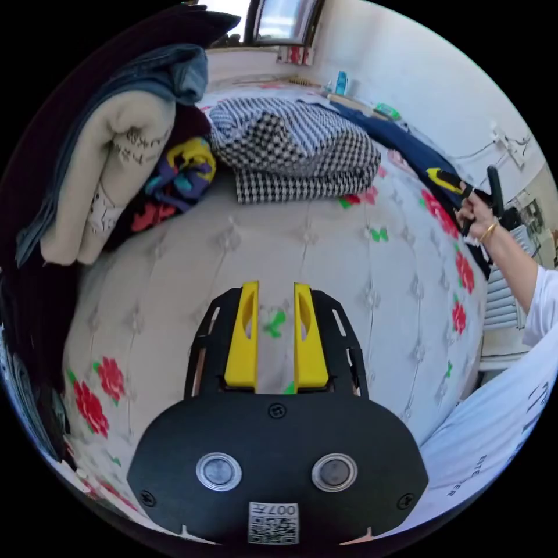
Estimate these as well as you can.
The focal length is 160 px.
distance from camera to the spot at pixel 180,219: 0.265 m.
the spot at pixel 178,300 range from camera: 0.223 m.
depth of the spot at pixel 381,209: 0.323 m.
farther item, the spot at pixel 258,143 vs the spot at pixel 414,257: The spot at pixel 414,257.
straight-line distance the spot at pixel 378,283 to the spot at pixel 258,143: 0.301 m.
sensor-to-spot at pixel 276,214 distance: 0.287 m.
